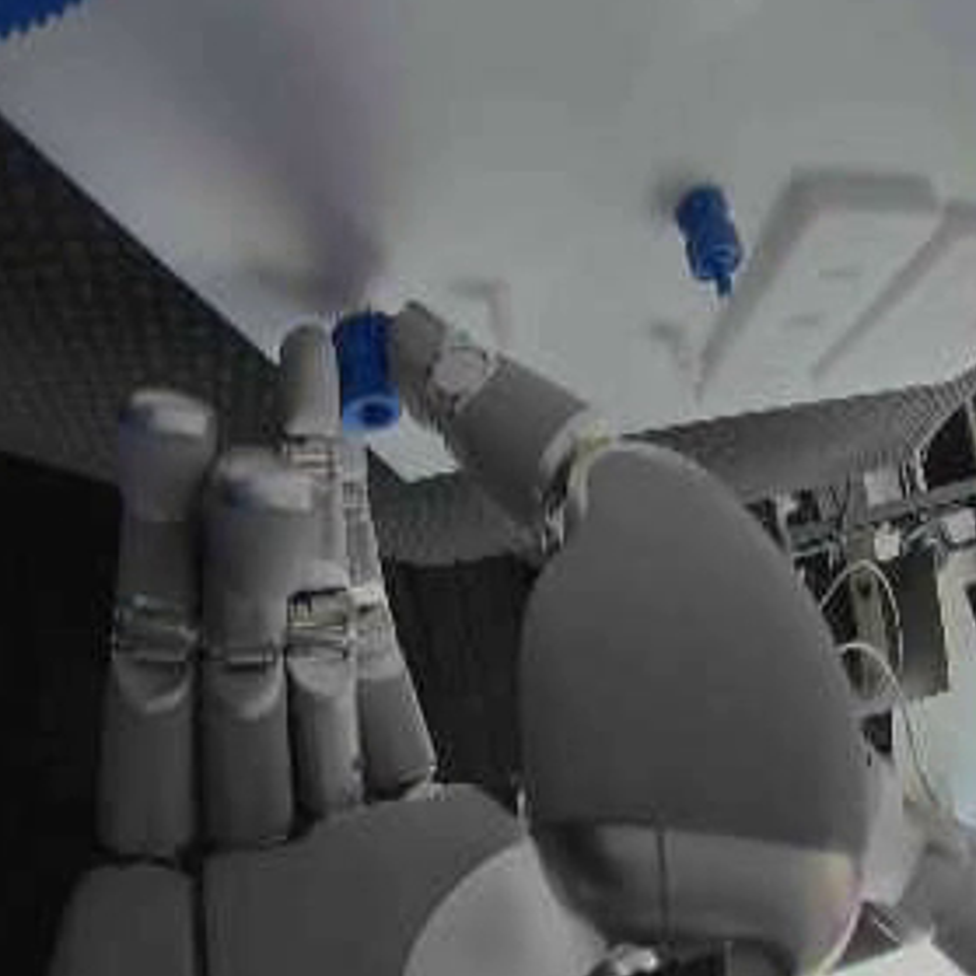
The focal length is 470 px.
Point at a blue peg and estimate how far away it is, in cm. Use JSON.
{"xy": [708, 229], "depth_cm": 9.4}
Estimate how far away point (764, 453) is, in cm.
34.1
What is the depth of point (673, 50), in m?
0.064
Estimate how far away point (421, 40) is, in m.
0.064
